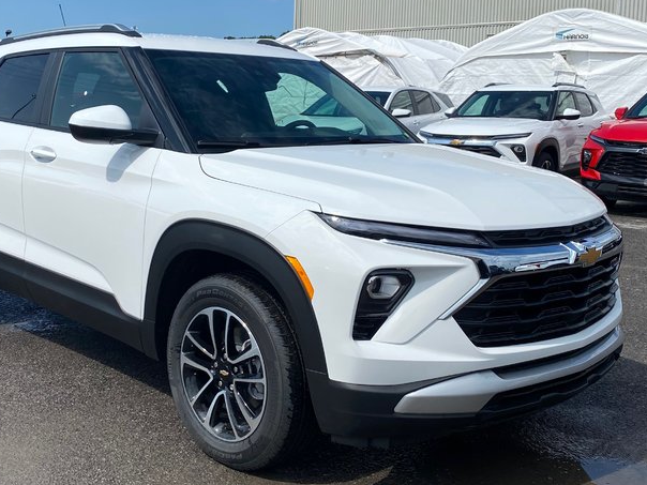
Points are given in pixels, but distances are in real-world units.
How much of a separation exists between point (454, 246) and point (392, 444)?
720 millimetres

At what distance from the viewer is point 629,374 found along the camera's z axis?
15.8 feet

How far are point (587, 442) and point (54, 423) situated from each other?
7.90 feet

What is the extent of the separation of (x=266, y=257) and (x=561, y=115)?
11.3 metres

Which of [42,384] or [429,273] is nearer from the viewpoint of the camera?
[429,273]

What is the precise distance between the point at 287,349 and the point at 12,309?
337cm

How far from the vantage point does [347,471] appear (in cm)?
351

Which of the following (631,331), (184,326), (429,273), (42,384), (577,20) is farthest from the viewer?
(577,20)

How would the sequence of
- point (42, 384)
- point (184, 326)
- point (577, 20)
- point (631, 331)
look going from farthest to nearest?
point (577, 20) → point (631, 331) → point (42, 384) → point (184, 326)

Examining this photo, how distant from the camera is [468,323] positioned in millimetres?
2927

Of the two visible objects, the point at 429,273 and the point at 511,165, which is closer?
the point at 429,273

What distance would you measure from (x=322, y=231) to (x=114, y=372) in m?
2.13

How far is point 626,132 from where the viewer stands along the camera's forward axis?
419 inches

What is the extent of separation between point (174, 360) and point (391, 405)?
3.63 ft

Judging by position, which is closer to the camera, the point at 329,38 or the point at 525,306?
the point at 525,306

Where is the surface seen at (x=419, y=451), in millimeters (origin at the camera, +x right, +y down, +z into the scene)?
(411, 905, 3752)

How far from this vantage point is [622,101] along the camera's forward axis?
782 inches

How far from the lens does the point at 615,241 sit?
3.53 meters

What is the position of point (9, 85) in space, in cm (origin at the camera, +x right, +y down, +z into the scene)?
(-187, -93, 482)

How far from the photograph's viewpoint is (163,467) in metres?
3.45

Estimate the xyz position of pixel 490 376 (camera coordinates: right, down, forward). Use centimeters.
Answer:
(57, 46, 296)

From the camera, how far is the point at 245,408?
332cm

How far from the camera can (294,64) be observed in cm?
467
